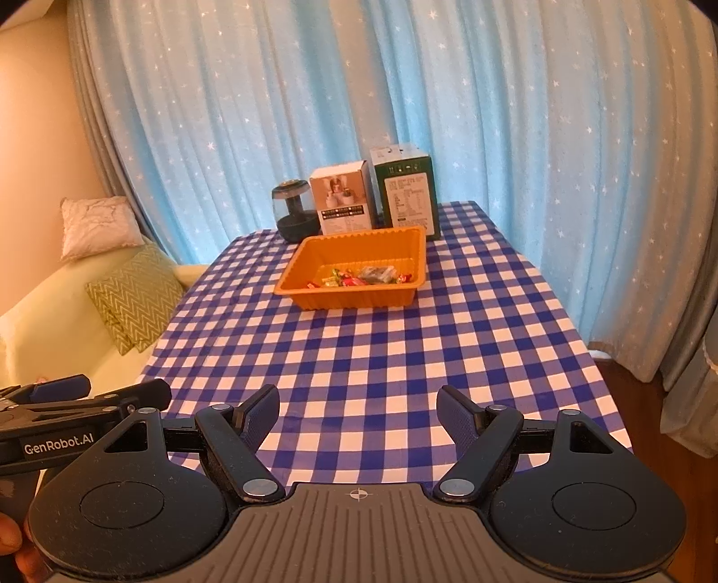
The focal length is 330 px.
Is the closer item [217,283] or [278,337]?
[278,337]

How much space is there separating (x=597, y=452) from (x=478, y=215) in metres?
0.882

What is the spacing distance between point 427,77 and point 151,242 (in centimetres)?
146.0

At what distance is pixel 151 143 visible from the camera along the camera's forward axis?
119.4 centimetres

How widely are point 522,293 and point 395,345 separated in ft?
0.843

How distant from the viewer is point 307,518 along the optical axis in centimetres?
4.9

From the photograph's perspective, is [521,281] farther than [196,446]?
Yes

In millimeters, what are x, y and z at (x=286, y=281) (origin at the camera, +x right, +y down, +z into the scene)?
(-135, -55, 641)

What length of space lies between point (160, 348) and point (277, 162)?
0.788 m

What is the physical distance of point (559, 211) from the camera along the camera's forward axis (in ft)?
2.956

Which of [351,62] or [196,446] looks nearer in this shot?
[196,446]

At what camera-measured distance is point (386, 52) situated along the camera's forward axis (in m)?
0.782

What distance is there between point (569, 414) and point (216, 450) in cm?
9.6

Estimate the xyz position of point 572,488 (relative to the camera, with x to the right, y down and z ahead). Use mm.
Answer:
(43, 36, 50)

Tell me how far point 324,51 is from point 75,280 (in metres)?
1.377

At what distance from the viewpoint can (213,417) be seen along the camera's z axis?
85mm

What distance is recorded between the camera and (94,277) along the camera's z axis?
1182 millimetres

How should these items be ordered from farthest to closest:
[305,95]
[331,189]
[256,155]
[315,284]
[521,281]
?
1. [256,155]
2. [305,95]
3. [331,189]
4. [315,284]
5. [521,281]

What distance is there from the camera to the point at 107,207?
130.1 cm

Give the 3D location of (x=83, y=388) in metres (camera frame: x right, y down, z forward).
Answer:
(-0.220, 0.063, 0.199)

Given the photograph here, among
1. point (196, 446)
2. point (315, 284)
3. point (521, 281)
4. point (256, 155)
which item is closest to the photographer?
point (196, 446)

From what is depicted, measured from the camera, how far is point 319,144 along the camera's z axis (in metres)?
1.041

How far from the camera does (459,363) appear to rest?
46.9cm
